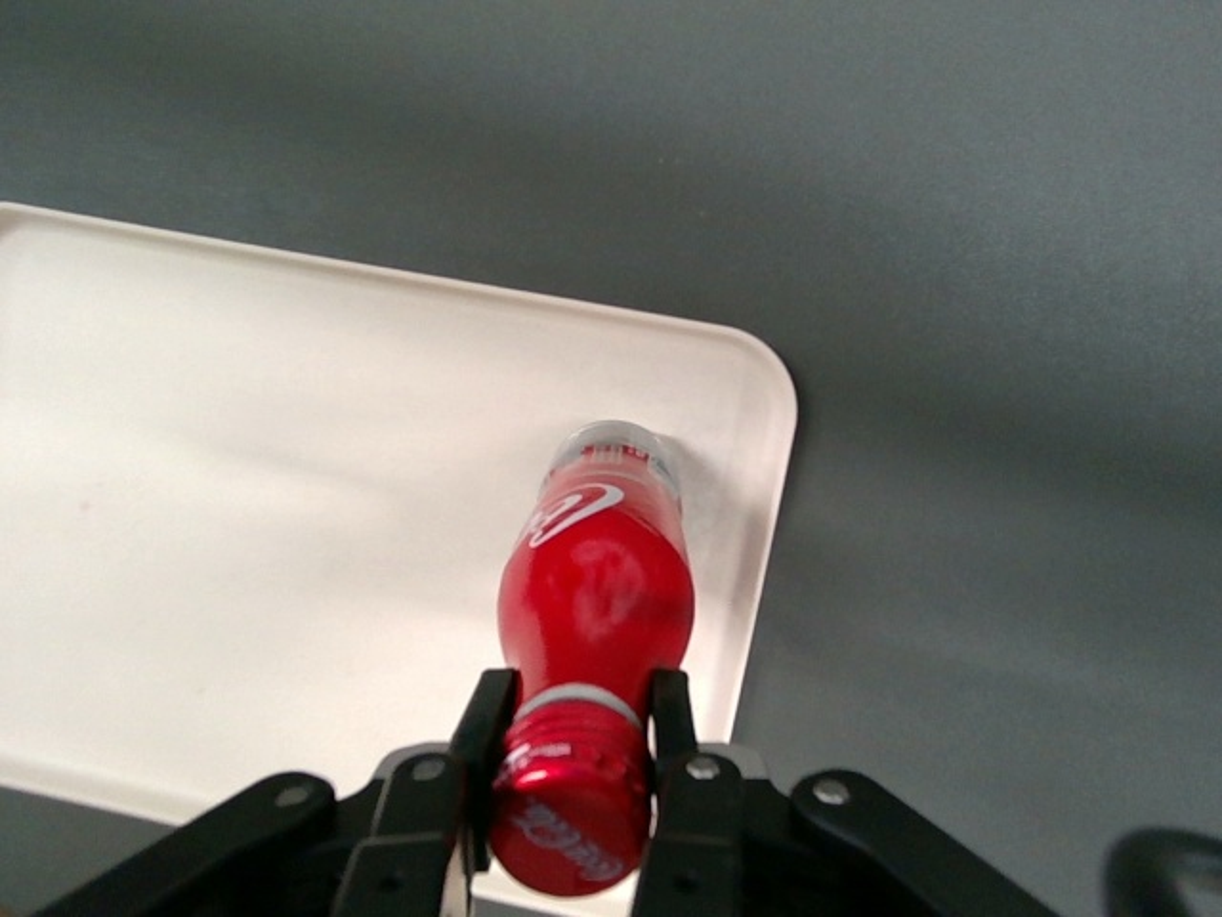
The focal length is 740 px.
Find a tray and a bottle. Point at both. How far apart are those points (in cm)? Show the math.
Tray: at (273, 457), depth ≈ 32.7 cm
Bottle: at (596, 602), depth ≈ 15.1 cm
Gap across the image ≈ 15.3 cm
Depth gap = 32.7 − 15.1 = 17.6 cm
Straight-line distance = √(gap across the image² + depth gap²) = √(15.3² + 17.6²) = 23.3 cm
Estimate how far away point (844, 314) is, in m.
0.30
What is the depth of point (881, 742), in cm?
32.0
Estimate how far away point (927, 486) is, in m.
0.31
